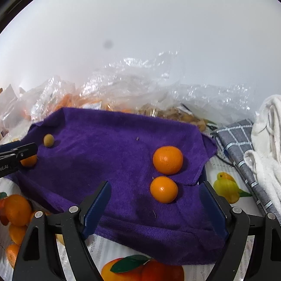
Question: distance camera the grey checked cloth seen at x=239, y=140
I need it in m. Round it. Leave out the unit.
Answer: 0.21

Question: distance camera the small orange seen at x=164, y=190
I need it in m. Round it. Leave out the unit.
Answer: 0.14

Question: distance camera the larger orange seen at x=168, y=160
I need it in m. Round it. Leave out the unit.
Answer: 0.17

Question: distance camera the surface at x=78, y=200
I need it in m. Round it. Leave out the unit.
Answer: 0.15

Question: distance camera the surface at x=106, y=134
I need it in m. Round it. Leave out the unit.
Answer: 0.26

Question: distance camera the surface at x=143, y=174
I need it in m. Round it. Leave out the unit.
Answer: 0.18

